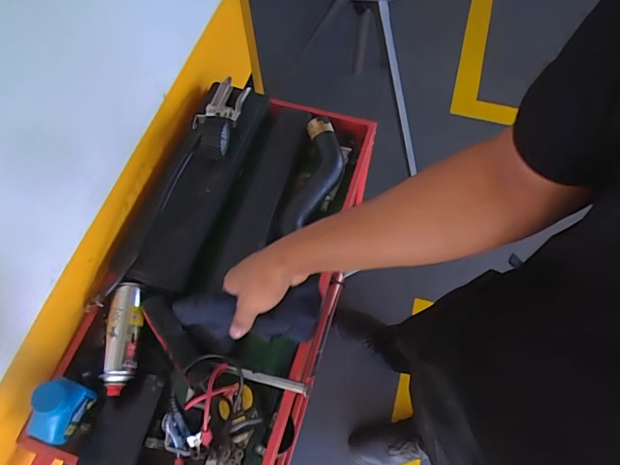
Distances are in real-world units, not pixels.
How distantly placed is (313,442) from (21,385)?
83.4 centimetres

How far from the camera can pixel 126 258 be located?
73.5cm

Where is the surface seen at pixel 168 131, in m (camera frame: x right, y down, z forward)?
(-0.267, -0.190, 0.782)

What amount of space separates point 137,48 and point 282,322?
4.394 feet

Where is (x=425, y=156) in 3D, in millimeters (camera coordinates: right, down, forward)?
(542, -354, 1946)

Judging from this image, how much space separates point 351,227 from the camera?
0.425 m

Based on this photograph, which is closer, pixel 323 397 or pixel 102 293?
pixel 102 293

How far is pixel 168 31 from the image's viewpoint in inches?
53.53

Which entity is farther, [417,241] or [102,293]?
[102,293]

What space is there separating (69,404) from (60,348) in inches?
4.53

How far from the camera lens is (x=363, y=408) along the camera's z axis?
3.984ft

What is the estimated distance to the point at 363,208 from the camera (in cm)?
42.9

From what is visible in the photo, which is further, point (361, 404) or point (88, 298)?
point (361, 404)

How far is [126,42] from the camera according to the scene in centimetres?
143.1

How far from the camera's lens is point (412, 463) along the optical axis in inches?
44.77

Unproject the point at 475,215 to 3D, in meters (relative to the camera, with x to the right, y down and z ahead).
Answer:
(0.152, -0.016, 0.382)

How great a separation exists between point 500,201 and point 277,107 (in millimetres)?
555

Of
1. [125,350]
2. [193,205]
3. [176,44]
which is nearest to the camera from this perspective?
[125,350]

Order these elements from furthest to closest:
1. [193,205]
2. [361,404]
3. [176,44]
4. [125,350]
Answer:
1. [176,44]
2. [361,404]
3. [193,205]
4. [125,350]

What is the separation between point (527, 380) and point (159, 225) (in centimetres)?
56.9

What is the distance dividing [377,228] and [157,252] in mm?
419

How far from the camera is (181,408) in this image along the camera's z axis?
57.7 centimetres

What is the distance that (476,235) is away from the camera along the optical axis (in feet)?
1.286
